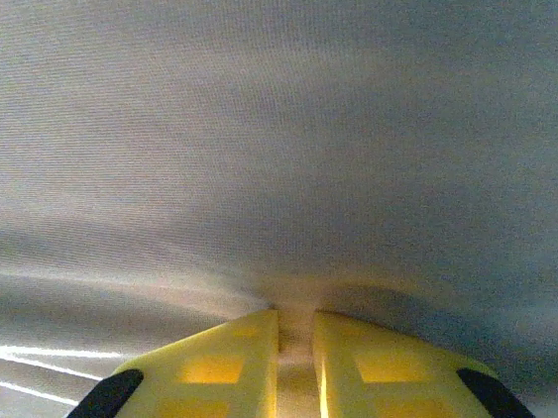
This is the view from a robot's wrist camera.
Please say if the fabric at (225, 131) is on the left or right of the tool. left
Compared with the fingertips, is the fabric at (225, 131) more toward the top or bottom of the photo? top
